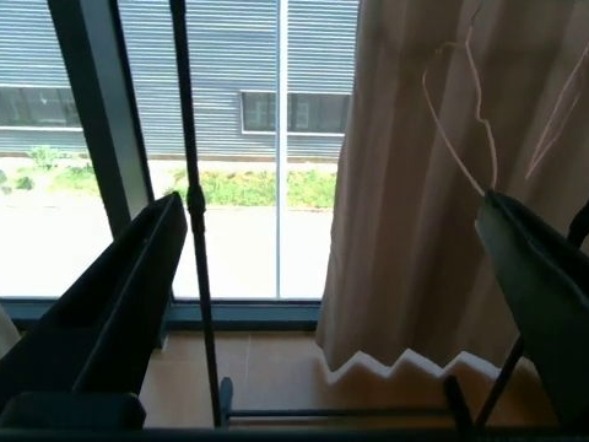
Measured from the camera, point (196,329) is 1.5 m away.
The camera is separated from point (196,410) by 1.3 m.
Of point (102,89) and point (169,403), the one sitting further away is point (169,403).
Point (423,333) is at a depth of 1.3 m.
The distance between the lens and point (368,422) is 1.2 m.
